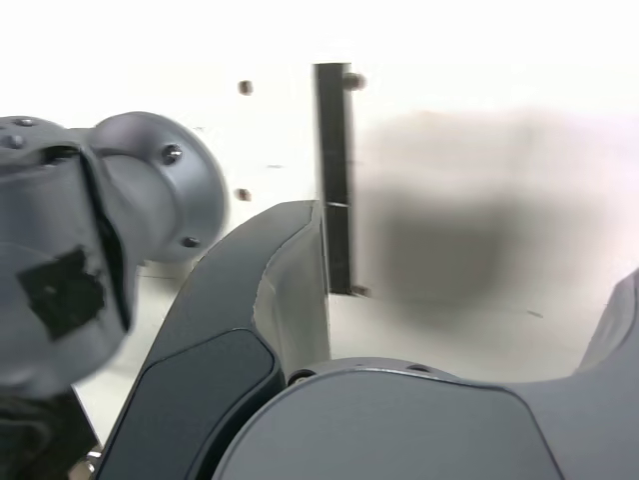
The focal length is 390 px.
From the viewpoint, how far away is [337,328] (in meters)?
0.291

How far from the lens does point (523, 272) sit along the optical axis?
23.8 cm

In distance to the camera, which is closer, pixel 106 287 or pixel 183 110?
pixel 106 287

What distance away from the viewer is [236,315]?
0.254 feet

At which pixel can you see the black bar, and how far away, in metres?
(334, 180), 0.237 metres

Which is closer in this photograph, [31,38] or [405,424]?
[405,424]

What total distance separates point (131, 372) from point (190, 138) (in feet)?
0.840

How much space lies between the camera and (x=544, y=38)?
0.182 m

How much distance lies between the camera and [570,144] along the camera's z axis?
0.200 m

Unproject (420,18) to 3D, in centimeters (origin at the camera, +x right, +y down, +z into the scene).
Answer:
(5.1, -10.8, 18.9)

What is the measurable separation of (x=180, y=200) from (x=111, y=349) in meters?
0.095

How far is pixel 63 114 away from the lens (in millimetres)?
259

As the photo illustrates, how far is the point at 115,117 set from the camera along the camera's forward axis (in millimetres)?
240

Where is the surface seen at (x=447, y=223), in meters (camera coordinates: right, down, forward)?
(0.079, -0.010, 0.234)

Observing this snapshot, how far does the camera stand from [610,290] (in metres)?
0.230

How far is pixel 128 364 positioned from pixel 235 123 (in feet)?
0.878

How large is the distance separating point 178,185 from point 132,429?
0.654ft
